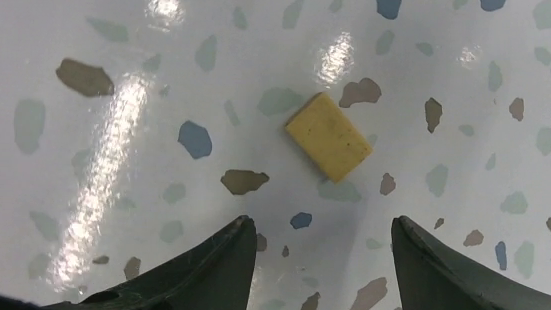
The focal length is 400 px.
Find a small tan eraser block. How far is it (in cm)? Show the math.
Location: (321, 129)
Endpoints: (302, 108), (356, 166)
Apparent span = √((356 - 302)² + (166 - 108)²) = 79 px
True span ≈ 3.3 cm
Depth = focal length × true span / apparent span = 400 × 3.3 / 79 = 16.7 cm
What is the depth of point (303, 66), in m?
0.17
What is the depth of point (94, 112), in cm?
15.1
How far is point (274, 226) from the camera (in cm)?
17.4
